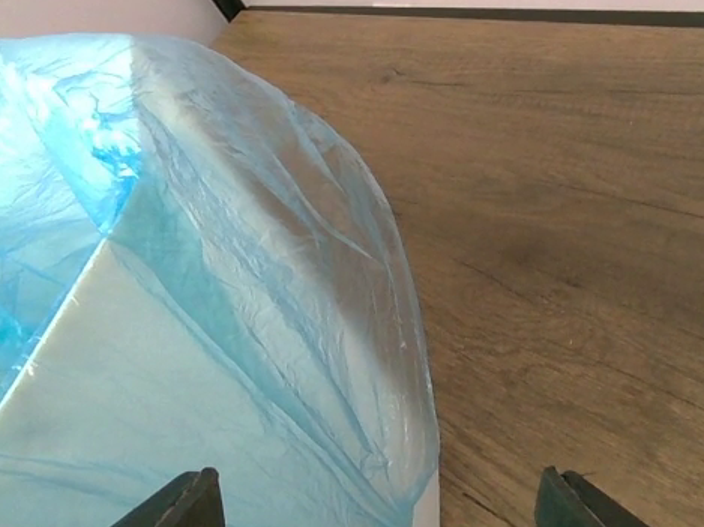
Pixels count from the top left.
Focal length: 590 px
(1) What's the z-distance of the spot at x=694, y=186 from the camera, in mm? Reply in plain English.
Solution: The camera is separated from the spot at x=694, y=186 by 388 millimeters.
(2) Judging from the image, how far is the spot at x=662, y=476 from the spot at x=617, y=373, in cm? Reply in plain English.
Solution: The spot at x=617, y=373 lies at a distance from the spot at x=662, y=476 of about 6.5 centimeters.
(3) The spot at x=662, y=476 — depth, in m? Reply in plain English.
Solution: The spot at x=662, y=476 is at a depth of 0.303 meters.
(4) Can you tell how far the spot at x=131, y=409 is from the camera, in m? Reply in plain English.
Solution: From the lens, the spot at x=131, y=409 is about 0.145 meters away.
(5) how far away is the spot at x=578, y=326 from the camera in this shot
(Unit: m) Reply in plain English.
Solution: The depth of the spot at x=578, y=326 is 0.373 meters.
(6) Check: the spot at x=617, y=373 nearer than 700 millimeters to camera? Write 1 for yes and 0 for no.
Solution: 1
